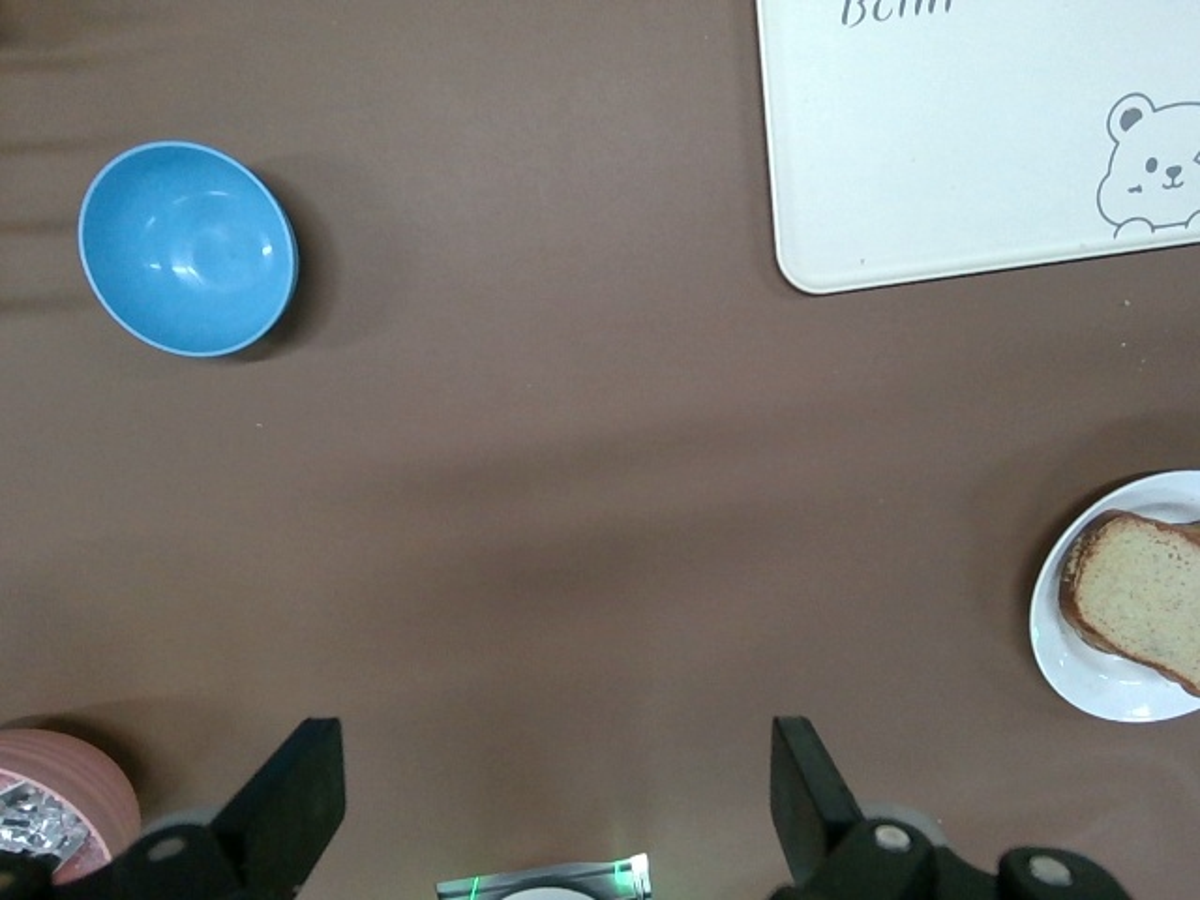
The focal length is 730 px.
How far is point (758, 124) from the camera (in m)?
0.514
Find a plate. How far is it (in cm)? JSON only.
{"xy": [1107, 685], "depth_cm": 61.2}
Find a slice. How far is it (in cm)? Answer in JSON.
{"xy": [1140, 599], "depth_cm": 55.3}
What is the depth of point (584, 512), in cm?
57.6
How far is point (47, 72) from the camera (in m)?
0.484
